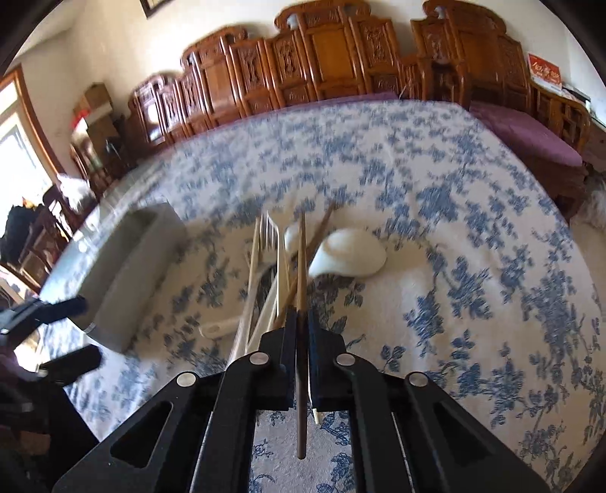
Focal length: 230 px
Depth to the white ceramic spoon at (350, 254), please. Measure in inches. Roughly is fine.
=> That's 7 inches.
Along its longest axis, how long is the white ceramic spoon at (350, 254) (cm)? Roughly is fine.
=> About 6 centimetres, I think.
